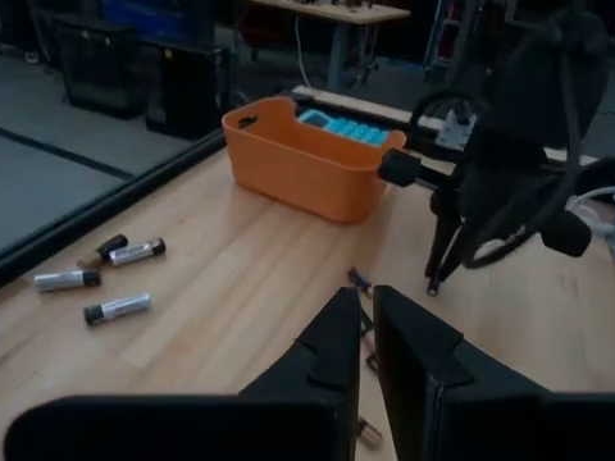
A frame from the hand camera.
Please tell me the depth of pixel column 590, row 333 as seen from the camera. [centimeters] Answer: 37
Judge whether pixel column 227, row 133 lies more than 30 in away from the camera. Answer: No.
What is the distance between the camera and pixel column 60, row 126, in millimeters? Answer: 2561
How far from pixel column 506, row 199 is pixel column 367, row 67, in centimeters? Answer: 350
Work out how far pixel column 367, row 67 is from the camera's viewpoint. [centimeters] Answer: 349
